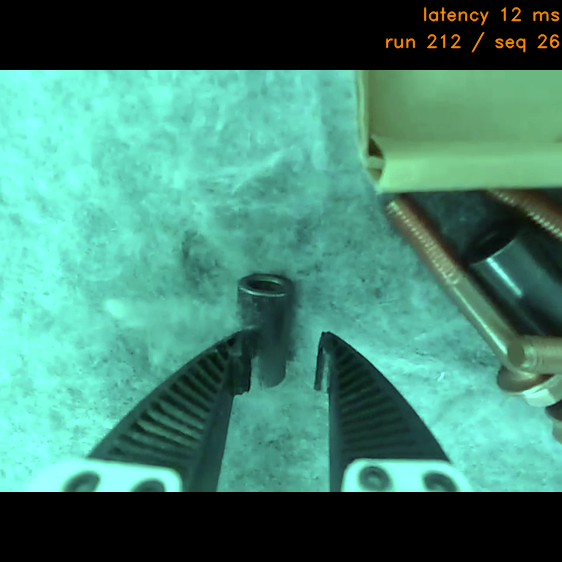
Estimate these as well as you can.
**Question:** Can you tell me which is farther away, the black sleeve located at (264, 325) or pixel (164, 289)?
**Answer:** pixel (164, 289)

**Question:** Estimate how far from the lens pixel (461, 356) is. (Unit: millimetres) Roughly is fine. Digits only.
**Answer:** 134

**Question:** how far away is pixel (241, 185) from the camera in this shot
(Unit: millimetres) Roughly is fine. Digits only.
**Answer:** 135

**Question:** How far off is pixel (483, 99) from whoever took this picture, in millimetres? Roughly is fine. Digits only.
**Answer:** 113

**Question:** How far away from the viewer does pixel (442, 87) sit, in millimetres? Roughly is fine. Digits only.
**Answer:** 114

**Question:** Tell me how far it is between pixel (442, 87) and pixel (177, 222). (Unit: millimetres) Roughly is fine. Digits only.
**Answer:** 95

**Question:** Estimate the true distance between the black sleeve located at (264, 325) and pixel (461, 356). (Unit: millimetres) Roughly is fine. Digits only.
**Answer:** 68

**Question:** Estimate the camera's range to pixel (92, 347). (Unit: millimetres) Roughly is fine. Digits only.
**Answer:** 162

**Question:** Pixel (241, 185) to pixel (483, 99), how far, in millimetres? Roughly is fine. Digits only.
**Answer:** 78

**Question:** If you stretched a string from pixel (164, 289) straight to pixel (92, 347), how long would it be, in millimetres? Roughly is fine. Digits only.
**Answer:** 42

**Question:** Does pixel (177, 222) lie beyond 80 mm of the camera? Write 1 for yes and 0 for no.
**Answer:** 1

